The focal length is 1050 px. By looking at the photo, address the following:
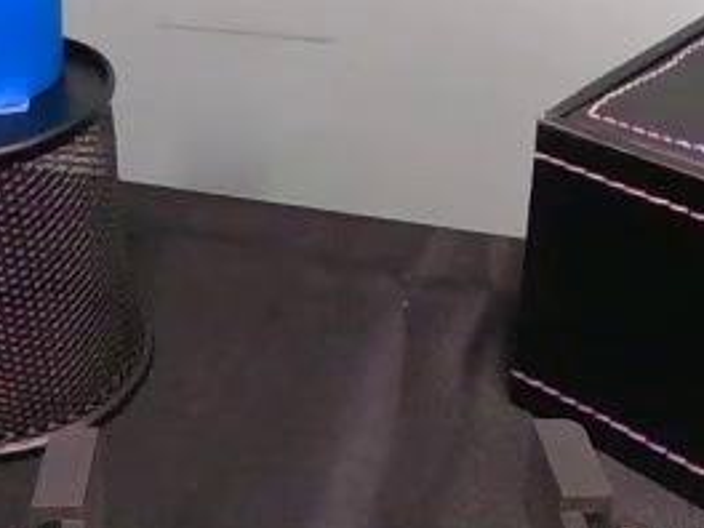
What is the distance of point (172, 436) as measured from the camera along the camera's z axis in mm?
309

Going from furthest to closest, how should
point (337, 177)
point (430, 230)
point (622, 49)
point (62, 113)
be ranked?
point (337, 177)
point (622, 49)
point (430, 230)
point (62, 113)

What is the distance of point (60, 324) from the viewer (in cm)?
28.4

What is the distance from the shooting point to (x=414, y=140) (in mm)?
683

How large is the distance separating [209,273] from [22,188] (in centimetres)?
12.2

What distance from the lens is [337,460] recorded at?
0.994ft

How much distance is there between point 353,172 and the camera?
710 mm

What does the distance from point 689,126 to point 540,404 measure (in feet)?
0.305

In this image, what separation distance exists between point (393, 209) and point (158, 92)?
0.181 meters

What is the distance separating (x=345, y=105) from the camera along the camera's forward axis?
26.78 inches

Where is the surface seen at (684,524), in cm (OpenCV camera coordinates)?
(8.3, 6.5, 28.7)

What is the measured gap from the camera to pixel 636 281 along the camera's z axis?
27.3 centimetres

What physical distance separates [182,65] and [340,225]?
0.340 meters

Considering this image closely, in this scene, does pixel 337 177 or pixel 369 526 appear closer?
pixel 369 526

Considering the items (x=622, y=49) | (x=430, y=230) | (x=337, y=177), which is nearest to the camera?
(x=430, y=230)

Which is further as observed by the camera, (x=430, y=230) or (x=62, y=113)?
(x=430, y=230)

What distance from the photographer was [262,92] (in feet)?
2.270

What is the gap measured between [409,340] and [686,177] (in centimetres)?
12.0

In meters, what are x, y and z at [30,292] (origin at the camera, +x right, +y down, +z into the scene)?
(-0.085, 0.007, 0.272)

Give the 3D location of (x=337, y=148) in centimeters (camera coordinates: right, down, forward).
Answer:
(-1.0, -7.8, 70.2)

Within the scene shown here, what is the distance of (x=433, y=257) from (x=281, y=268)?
0.178ft

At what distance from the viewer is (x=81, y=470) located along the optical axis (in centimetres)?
15.4
